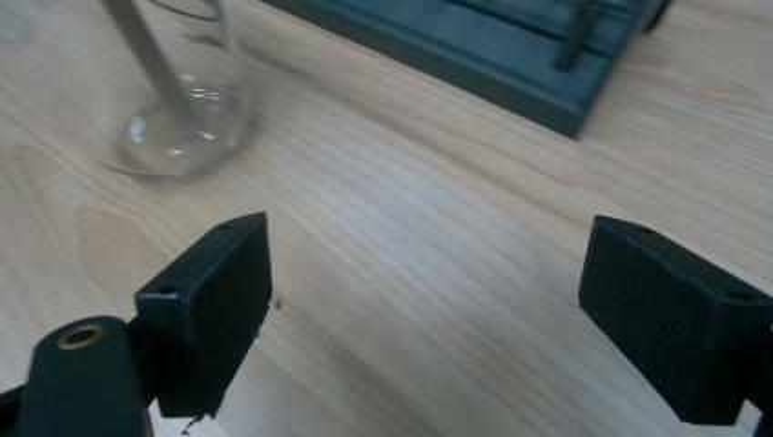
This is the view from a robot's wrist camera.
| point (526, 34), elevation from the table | 2.2 centimeters |
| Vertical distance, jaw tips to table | 2.7 centimeters |
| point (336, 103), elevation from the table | 0.0 centimeters |
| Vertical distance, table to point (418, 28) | 1.5 centimeters |
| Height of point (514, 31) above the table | 2.1 centimeters |
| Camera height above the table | 12.5 centimeters |
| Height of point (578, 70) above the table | 1.9 centimeters |
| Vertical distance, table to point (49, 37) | 0.0 centimeters |
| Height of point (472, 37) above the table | 1.7 centimeters |
